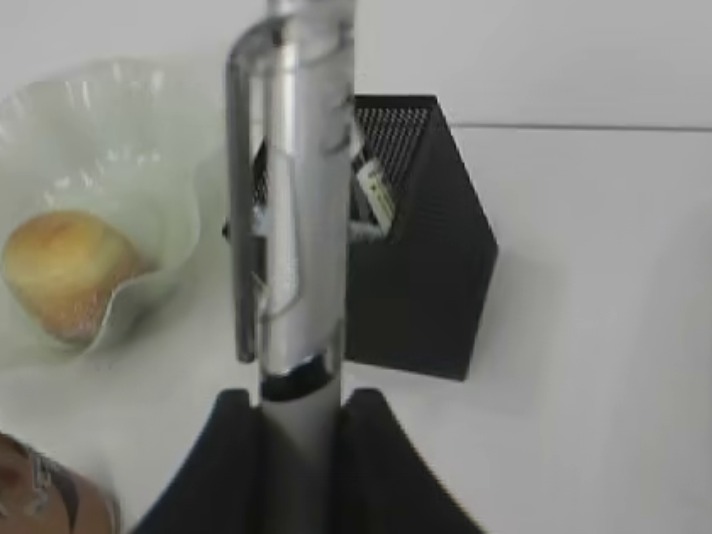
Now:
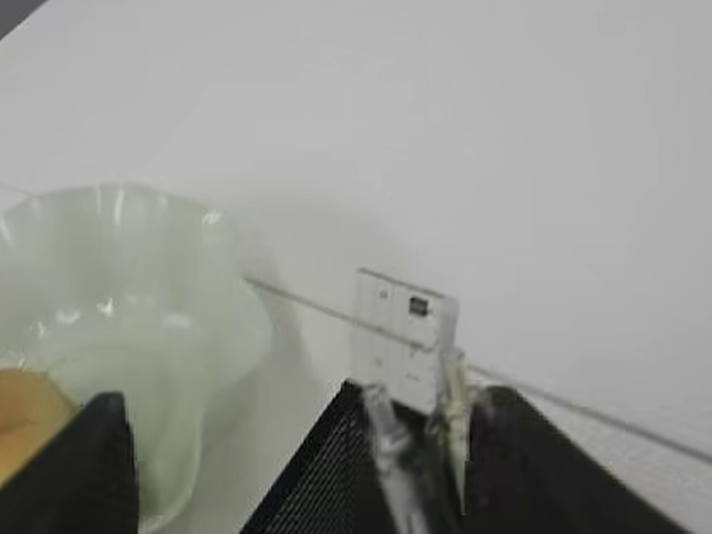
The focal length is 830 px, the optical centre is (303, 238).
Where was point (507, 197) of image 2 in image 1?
[372, 12]
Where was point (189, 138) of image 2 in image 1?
[116, 38]
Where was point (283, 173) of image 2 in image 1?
[201, 42]
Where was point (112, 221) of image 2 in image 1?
[81, 99]
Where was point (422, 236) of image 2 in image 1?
hidden
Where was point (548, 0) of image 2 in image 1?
out of view
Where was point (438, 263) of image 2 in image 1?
hidden
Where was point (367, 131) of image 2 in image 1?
out of view
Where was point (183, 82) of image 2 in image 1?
out of view
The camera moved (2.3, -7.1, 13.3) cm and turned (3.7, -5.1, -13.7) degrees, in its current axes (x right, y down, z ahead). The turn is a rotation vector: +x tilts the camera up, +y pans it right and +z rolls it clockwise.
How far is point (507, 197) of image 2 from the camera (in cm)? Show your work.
Match in image 1: (372, 12)
Lens distortion: small
With the camera's turn undone = (372, 12) rotated by (-3.7, 5.1, 13.7) degrees = (490, 97)
Shift in y = 97 - 197 = -100 px
Pixels from centre = 97 - 238 = -141 px
Depth = (focal length * move down - pixels from centre * move ahead) / shift = (830 * (-7.1) - (-141) * 13.3) / (-100) = (-5893 - (-1875.3)) / (-100) = -4017.7 / (-100) = 40.2 cm
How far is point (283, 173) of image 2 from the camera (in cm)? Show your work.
Match in image 1: (201, 42)
Lens distortion: small
With the camera's turn undone = (201, 42) rotated by (-3.7, 5.1, 13.7) degrees = (318, 89)
Shift in y = 89 - 173 = -84 px
Pixels from centre = 89 - 238 = -149 px
Depth = (focal length * move down - pixels from centre * move ahead) / shift = (830 * (-7.1) - (-149) * 13.3) / (-84) = (-5893 - (-1981.7)) / (-84) = -3911.3 / (-84) = 46.6 cm
